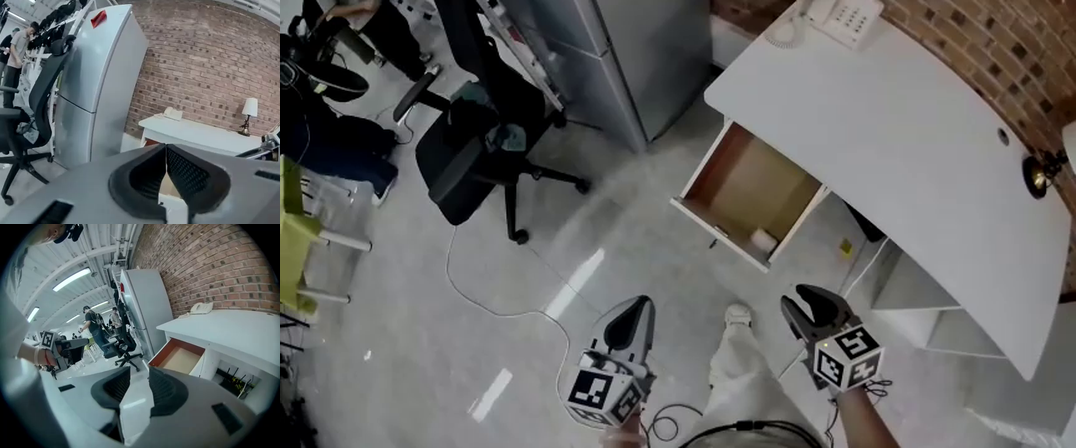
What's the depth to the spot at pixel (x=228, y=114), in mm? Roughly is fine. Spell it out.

seven hundred ninety-four millimetres

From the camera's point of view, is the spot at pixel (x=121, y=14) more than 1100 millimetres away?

no

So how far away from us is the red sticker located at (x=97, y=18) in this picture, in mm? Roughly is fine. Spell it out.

five hundred ninety-five millimetres

